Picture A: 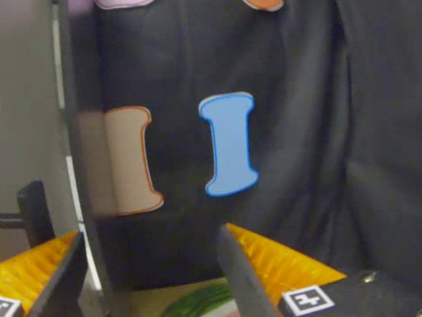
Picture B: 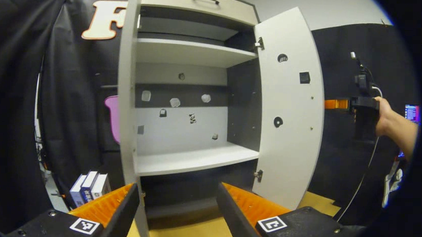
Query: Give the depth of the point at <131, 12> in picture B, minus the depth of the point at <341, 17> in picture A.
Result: -26.0 inches
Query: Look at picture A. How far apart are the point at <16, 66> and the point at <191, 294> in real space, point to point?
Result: about 29.5 inches
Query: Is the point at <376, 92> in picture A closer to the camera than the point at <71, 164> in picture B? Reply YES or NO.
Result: NO
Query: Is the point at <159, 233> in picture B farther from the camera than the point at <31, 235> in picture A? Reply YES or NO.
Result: YES
